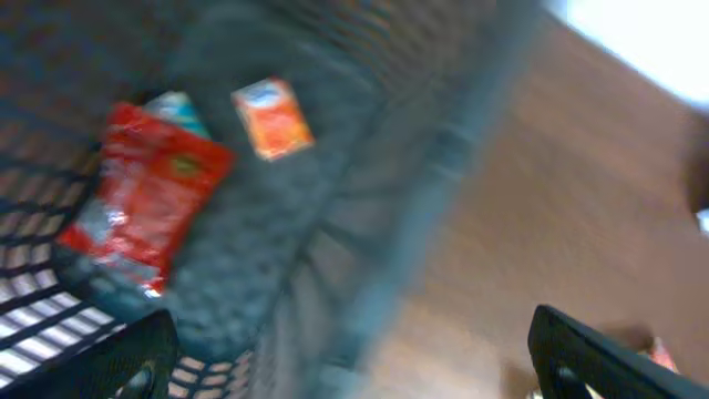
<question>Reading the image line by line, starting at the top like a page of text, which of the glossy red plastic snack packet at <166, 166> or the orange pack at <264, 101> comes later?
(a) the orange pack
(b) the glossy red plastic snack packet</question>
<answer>b</answer>
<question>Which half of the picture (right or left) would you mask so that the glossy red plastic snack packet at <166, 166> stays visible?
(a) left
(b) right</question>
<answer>b</answer>
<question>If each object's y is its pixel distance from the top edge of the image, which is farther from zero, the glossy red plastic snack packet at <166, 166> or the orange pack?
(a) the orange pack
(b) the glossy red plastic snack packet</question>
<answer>b</answer>
